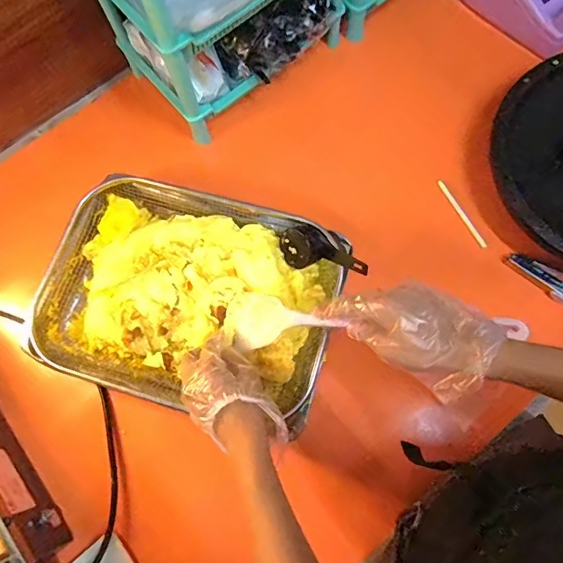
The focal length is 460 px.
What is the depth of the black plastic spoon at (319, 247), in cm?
57.2
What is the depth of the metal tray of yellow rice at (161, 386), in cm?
60.2
